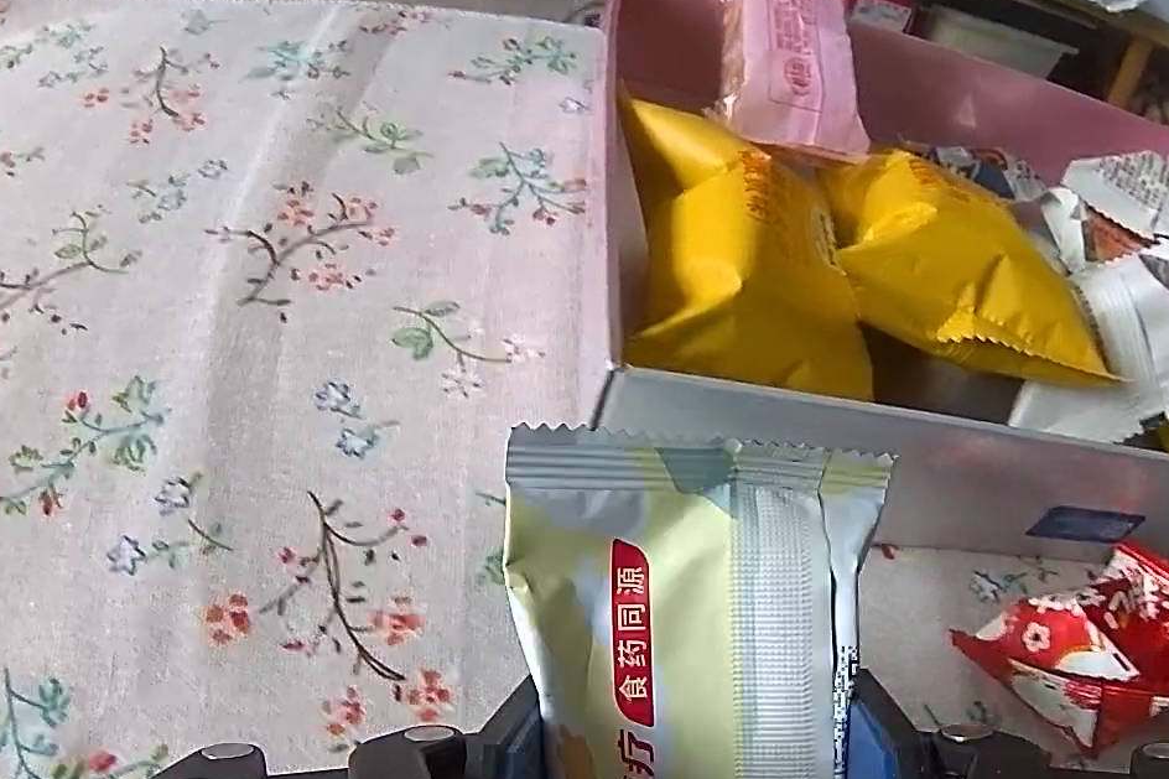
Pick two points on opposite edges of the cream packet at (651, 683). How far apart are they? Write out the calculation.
Physical size ≈ 4.6 cm
Edges: (535, 680), (851, 689)
Apparent size = √((851 − 535)² + (689 − 680)²) = 316 px
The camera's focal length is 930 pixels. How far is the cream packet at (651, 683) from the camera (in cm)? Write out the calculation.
Depth = focal length × physical size / apparent size = 930 × 4.6 / 316 = 13.5 cm
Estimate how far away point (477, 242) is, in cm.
25.4
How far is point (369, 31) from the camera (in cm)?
30.6
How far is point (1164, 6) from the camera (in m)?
0.99
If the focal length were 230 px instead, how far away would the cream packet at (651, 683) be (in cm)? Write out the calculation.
Depth = focal length × physical size / apparent size = 230 × 4.6 / 316 = 3.3 cm
